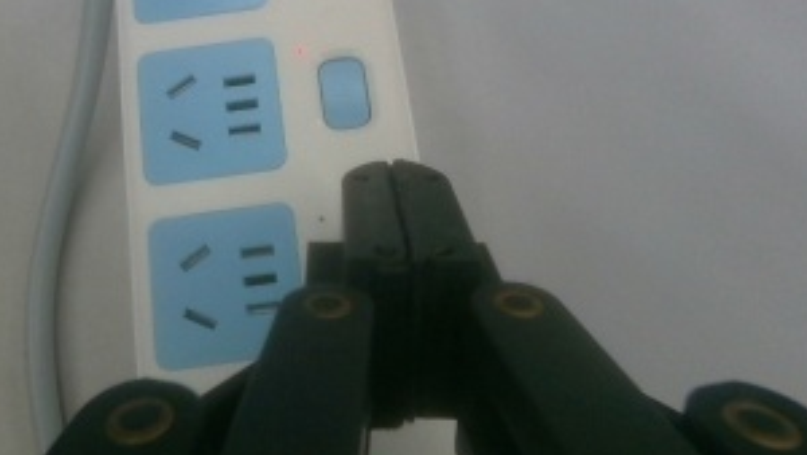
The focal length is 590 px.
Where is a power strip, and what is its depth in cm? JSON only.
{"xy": [264, 103], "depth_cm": 14.1}
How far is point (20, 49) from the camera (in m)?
0.17
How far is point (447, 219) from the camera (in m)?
0.09
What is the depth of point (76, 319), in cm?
15.8
